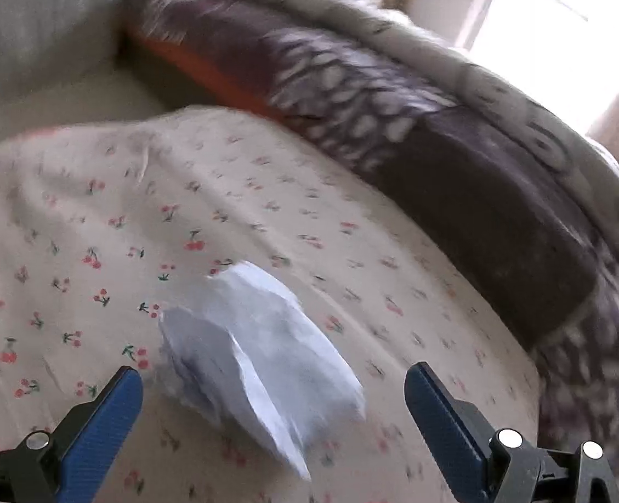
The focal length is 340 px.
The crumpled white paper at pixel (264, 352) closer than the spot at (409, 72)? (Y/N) Y.
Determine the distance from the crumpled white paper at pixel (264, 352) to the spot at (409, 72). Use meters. About 0.485 m.
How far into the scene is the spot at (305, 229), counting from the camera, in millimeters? About 266 mm.
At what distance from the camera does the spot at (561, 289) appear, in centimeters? About 27.0 cm.
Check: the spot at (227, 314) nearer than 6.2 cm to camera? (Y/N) N.
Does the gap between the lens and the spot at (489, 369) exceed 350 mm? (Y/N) N.
